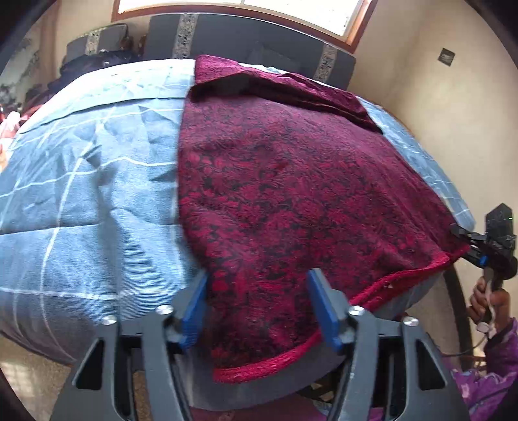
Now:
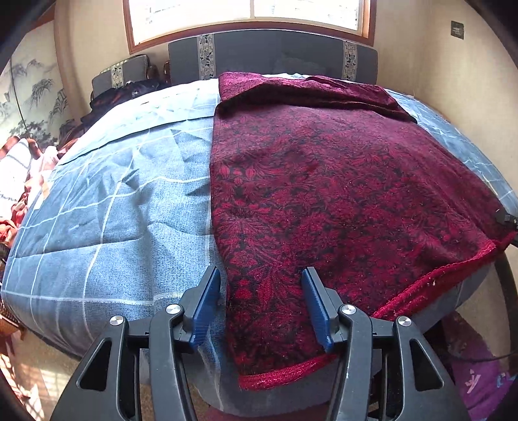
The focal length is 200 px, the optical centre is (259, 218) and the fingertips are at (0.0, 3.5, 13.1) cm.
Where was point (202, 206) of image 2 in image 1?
[167, 194]
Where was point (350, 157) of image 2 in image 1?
[318, 160]
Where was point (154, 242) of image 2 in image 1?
[119, 231]
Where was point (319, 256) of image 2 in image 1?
[287, 252]
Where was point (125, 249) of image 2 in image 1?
[84, 235]
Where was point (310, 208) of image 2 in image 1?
[277, 205]
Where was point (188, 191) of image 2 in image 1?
[152, 176]
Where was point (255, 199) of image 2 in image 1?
[223, 191]
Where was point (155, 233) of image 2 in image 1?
[120, 221]
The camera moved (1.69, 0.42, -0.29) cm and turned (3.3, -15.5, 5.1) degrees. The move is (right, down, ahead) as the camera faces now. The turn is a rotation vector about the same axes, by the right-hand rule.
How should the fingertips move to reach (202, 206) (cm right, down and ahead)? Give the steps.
Match in image 1: (167, 194)
Lens distortion: too large to triangulate
Depth ≈ 17.5 cm
Right of the camera = (x − centre x) × depth / focal length = (202 − 259) × 17.5 / 200 = -5.0 cm
Down from the camera = (y − centre y) × depth / focal length = (206 − 218) × 17.5 / 200 = -1.1 cm
Offset = (right, down, depth) − fingertips = (-5.0, -1.1, 17.5) − (0.0, 3.5, 13.1) = (-5.0, -4.6, 4.4) cm
Between the fingers? no
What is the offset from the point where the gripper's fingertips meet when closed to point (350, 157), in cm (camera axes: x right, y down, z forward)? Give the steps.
Match in image 1: (318, 160)
Lens distortion: too large to triangulate
Depth ≈ 19.3 cm
Right of the camera ≈ 9.8 cm
Down from the camera ≈ -6.6 cm
Offset = (right, down, depth) − fingertips = (9.8, -6.6, 19.3) − (0.0, 3.5, 13.1) = (9.8, -10.1, 6.2) cm
Between the fingers? no
